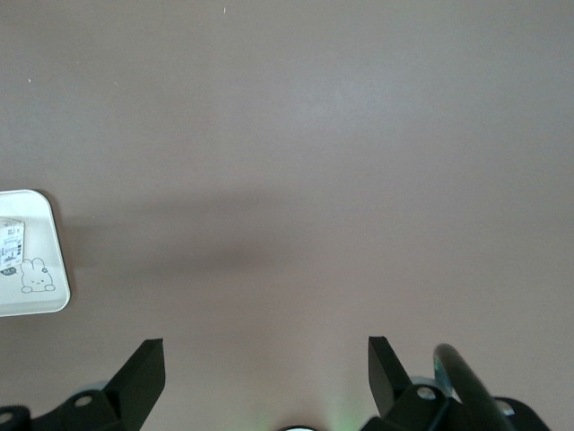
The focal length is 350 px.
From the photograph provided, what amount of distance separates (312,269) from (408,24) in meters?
0.42

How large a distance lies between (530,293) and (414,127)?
1.212 ft

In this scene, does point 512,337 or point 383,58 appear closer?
point 383,58

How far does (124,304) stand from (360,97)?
541mm

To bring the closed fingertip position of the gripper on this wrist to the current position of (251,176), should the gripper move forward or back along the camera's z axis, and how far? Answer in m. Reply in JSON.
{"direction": "forward", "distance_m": 0.410}

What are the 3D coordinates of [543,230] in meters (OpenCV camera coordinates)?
(0.441, 0.023, 0.595)

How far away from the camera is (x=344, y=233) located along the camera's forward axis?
1.950 ft

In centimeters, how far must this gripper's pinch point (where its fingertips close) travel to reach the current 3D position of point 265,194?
42.8

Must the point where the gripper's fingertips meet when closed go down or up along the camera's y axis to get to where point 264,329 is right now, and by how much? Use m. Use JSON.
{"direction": "down", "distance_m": 0.144}

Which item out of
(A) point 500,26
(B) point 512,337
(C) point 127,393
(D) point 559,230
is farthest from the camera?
(B) point 512,337

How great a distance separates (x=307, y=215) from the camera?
0.59m

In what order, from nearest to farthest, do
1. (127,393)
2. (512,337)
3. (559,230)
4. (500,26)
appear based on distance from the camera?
(127,393) < (500,26) < (559,230) < (512,337)

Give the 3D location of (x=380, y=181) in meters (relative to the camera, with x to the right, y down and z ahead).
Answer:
(0.152, -0.058, 0.576)

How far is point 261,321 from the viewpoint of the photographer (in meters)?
0.63

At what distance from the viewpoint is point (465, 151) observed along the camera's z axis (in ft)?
1.86

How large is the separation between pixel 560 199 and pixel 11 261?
93.1cm

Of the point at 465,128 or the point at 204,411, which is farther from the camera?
the point at 204,411

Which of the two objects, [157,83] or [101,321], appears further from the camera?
[101,321]

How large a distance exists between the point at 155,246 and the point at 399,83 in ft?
1.59

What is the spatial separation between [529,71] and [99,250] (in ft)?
2.51

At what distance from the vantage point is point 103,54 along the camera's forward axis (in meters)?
0.53

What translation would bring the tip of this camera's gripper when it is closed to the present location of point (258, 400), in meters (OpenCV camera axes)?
(-0.048, 0.293, 0.498)

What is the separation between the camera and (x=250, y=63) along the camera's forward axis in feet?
1.76

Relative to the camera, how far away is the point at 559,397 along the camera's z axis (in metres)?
0.67

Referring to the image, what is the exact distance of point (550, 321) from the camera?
631 mm

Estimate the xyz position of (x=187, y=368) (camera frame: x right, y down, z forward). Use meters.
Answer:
(-0.190, 0.284, 0.646)

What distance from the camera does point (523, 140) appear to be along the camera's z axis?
22.16 inches
